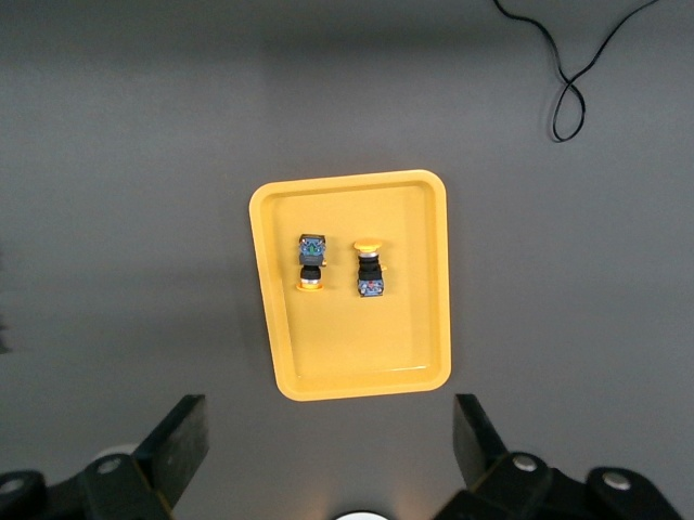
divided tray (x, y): Divided tray not visible.
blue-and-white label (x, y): No blue-and-white label visible.
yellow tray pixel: (358, 358)
